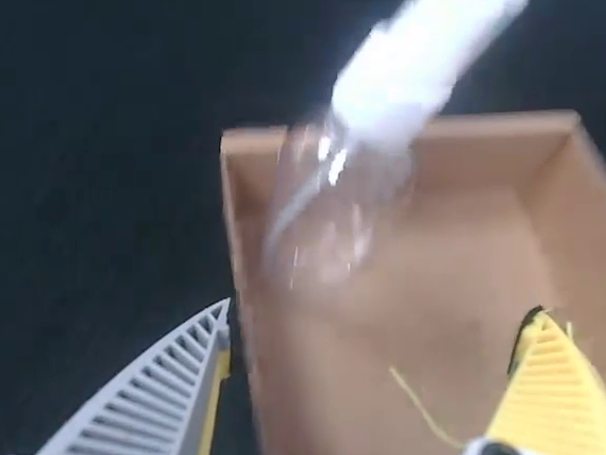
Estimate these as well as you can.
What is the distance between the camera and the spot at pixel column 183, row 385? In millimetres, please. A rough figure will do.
97
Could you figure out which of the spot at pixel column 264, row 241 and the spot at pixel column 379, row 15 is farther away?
spot at pixel column 379, row 15
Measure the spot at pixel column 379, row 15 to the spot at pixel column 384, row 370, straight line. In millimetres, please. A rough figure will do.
214
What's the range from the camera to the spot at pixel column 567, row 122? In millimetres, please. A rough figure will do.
217
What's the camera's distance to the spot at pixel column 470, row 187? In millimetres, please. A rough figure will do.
246
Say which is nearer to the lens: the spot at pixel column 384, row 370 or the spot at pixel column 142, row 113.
spot at pixel column 384, row 370
